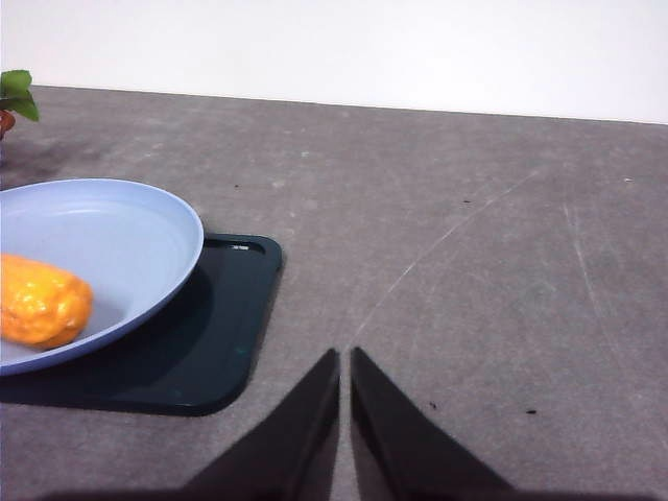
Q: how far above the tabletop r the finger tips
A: around 11.7 cm
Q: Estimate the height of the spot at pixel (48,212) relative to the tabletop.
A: around 1.7 cm
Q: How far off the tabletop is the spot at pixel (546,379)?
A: around 0.0 cm
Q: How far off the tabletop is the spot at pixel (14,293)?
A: around 4.8 cm
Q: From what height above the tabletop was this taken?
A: around 20.9 cm
